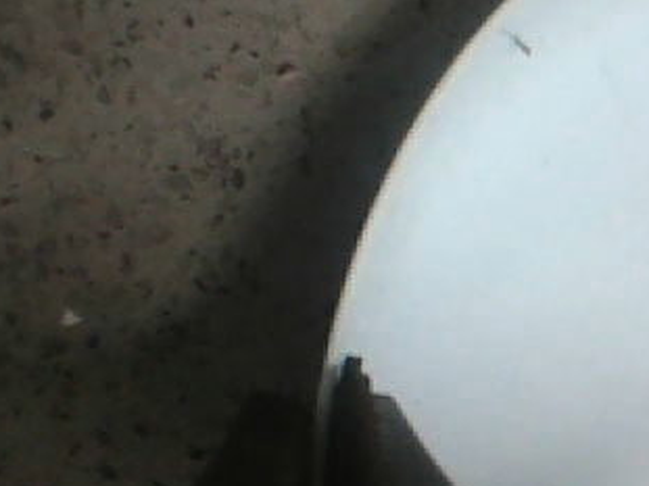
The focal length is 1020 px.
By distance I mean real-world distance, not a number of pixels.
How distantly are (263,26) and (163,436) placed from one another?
0.194ft

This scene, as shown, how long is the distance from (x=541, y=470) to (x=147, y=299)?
6.5 centimetres

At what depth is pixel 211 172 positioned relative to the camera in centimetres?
14.1

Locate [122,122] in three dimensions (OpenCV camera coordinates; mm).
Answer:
(-27, -16, 137)

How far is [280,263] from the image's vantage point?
0.144 meters

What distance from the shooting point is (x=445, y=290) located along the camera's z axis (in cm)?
14.9

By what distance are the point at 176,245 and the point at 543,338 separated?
5.8 cm

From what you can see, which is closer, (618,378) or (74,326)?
(74,326)

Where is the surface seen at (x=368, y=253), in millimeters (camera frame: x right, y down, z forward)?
(6, 1, 145)

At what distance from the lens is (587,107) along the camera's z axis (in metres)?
0.159

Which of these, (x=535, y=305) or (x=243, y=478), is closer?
(x=243, y=478)

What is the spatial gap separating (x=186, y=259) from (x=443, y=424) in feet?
0.145

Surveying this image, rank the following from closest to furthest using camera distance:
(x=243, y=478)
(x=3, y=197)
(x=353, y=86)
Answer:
(x=243, y=478)
(x=3, y=197)
(x=353, y=86)

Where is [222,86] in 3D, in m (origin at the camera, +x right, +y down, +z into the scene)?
(-0.014, -0.022, 0.143)

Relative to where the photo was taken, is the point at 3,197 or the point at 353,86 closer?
the point at 3,197

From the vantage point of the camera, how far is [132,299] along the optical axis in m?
0.136

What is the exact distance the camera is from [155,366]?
0.136 meters

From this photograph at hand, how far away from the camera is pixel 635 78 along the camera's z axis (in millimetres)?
161

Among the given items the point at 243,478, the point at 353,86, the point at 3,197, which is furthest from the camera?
the point at 353,86

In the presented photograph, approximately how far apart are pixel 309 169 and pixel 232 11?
0.082 feet

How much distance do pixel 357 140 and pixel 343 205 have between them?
1.0cm

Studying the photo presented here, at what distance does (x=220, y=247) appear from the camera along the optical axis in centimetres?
14.1

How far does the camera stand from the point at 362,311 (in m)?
0.144
